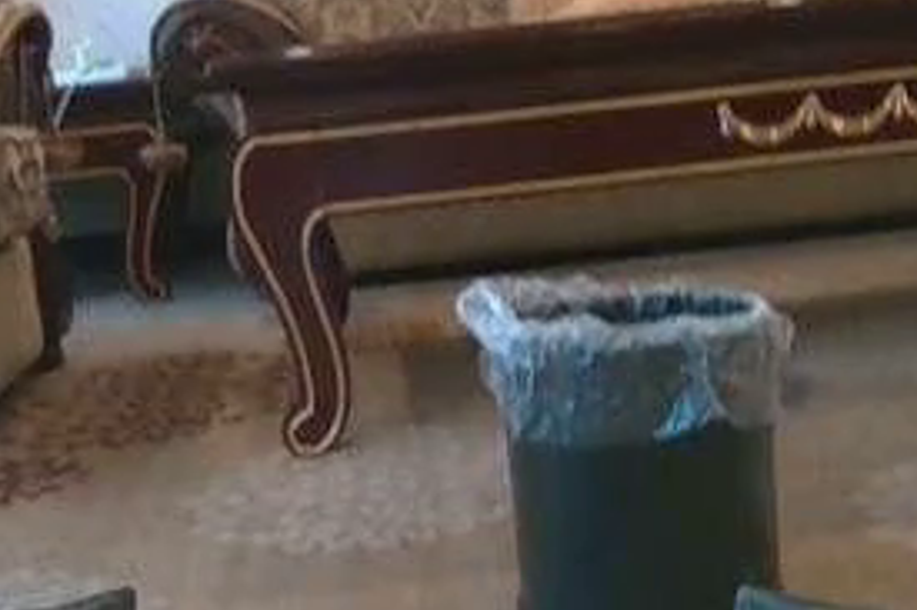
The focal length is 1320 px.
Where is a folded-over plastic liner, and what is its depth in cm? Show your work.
Position in the image: (585, 361)
Edges: (485, 361), (781, 361)
Apparent size = 781 − 485 = 296 px
Actual size ≈ 22.9 cm
Depth = focal length × actual size / apparent size = 1320 × 22.9 / 296 = 102.1 cm
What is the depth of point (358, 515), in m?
1.466
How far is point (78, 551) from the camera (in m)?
1.436
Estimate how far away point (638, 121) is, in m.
1.638
